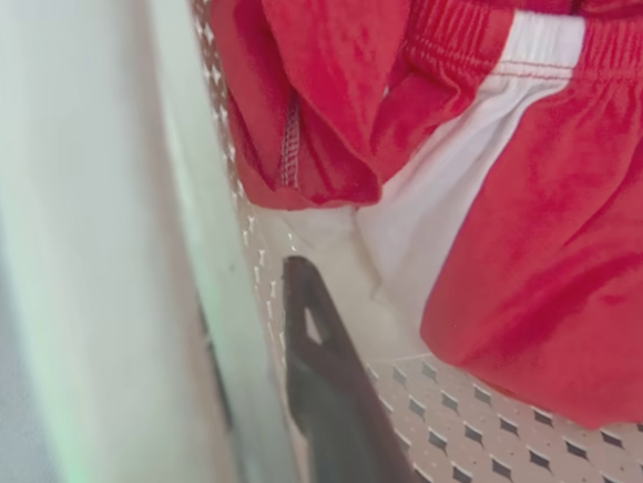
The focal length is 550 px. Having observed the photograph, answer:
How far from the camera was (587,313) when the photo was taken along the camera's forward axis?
207 millimetres

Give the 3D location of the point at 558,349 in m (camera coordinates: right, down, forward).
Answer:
(0.087, 0.040, 0.208)

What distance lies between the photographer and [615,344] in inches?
8.20

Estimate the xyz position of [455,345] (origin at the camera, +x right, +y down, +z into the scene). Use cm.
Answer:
(5.2, 4.0, 21.6)

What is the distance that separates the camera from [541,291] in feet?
0.683

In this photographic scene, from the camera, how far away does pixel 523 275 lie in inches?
7.97

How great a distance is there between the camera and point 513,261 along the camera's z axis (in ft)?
0.659

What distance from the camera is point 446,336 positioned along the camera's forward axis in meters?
0.218

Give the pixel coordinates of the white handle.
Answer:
(48, 189)

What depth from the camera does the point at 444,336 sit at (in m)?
0.218

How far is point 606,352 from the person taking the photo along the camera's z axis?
20.8 cm
